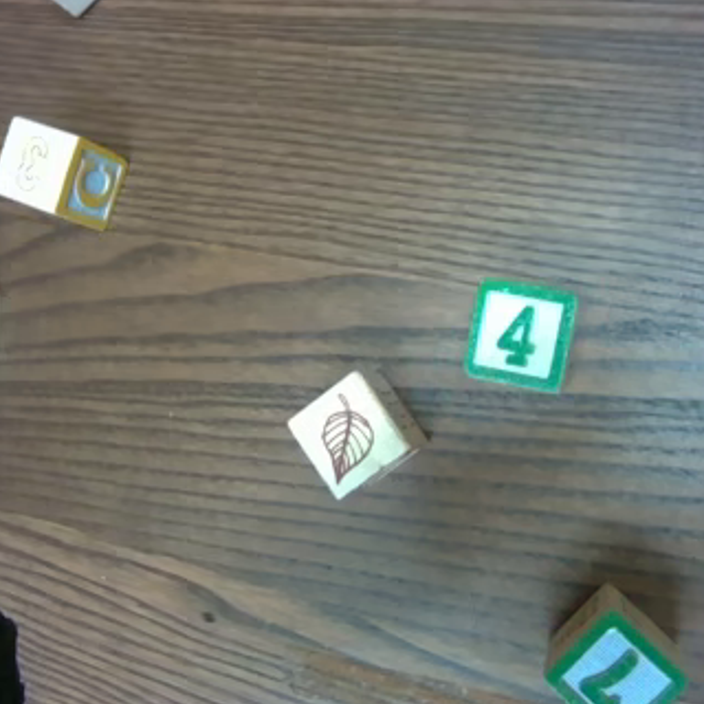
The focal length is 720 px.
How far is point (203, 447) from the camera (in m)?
0.27
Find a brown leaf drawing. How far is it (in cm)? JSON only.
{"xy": [346, 434], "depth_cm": 22.4}
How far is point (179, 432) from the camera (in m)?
0.27
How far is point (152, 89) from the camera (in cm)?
28.0
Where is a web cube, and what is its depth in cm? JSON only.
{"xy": [58, 174], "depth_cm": 25.4}
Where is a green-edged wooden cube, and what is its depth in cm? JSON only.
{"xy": [522, 313], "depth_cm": 21.0}
